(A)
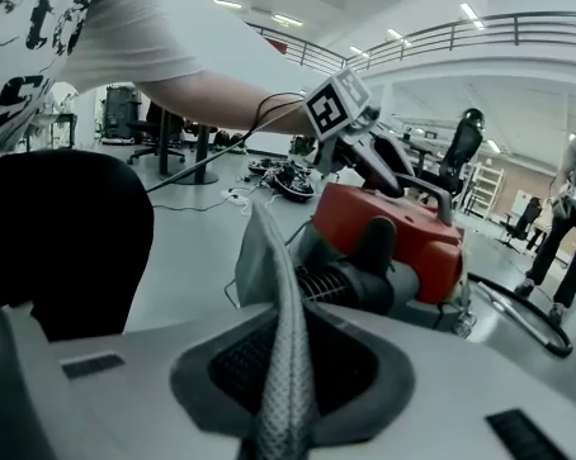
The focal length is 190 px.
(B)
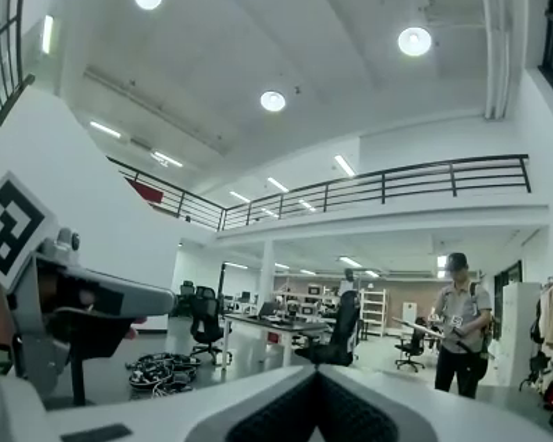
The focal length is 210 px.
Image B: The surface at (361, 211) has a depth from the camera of 3.66 m.
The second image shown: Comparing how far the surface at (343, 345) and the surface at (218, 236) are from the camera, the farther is the surface at (218, 236).
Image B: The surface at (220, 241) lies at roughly 6.83 m from the camera.
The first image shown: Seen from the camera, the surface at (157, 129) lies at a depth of 1.67 m.
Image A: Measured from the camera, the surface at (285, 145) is 4.48 m away.
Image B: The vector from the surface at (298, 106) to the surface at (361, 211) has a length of 3.55 m.
